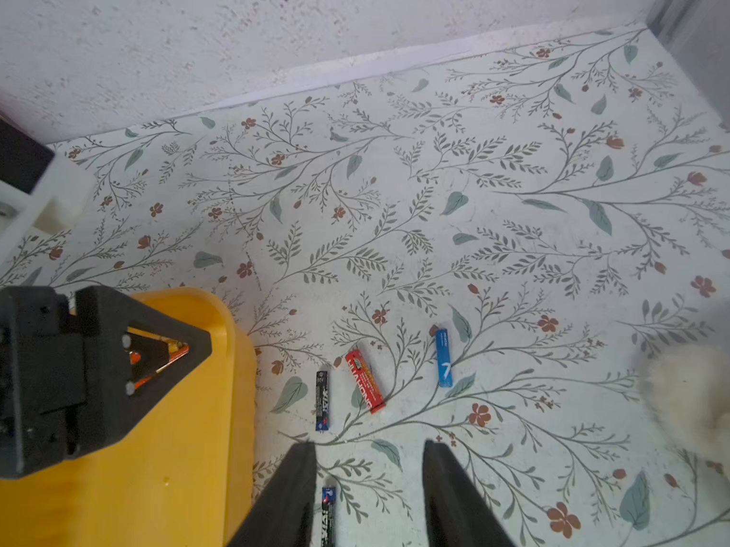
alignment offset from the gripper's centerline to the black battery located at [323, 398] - left 3.7 cm, down 10.4 cm
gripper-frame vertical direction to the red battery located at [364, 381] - down
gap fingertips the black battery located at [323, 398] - 16.7 cm
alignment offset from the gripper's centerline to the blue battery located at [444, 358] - right 5.9 cm, down 7.7 cm
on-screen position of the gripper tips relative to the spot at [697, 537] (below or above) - above
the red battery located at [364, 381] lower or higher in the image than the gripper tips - higher
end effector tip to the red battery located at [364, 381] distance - 15.7 cm
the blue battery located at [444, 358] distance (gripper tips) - 16.9 cm
